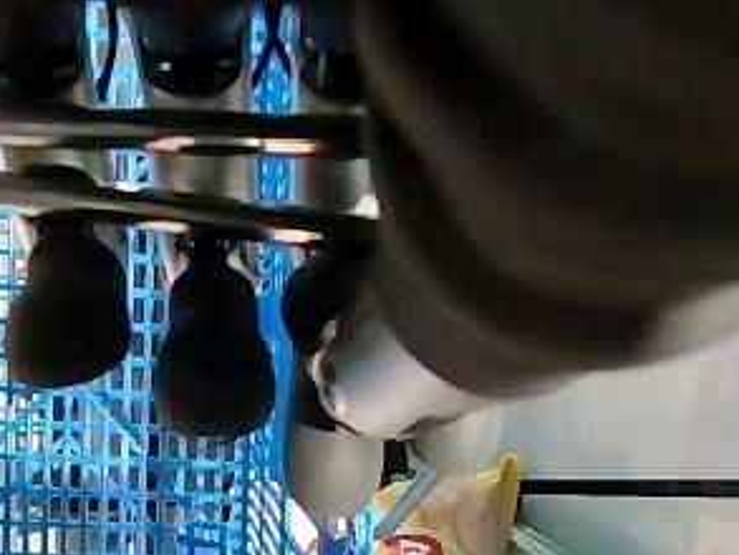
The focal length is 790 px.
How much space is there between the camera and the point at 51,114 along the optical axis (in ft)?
0.345

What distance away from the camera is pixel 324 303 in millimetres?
131

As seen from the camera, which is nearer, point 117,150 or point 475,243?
point 475,243

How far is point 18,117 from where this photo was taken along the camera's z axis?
104 mm

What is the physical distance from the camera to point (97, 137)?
0.355 feet

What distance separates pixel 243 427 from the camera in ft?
0.411

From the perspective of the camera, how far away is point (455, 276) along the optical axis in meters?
0.075

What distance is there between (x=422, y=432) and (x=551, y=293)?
0.174ft

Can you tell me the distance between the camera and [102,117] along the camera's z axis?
0.355 feet

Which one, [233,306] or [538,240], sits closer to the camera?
[538,240]

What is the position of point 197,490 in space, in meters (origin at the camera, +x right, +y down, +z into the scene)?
(-0.094, 0.117, 0.425)

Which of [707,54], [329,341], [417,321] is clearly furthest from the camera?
[329,341]

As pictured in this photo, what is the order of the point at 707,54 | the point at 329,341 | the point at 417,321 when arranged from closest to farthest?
the point at 707,54, the point at 417,321, the point at 329,341

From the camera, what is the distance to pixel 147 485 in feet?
1.384

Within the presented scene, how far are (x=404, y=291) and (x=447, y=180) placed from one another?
0.017 meters

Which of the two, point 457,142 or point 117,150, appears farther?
point 117,150

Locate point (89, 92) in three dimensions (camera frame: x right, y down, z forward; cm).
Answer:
(-4.0, -2.6, 11.5)

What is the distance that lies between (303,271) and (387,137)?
63mm

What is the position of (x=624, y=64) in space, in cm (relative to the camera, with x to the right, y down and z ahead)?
(1.5, -1.2, 5.7)

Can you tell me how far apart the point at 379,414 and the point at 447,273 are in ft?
0.119

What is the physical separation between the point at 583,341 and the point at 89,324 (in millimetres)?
73

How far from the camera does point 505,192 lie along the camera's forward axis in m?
0.066

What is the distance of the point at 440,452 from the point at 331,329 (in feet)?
0.097
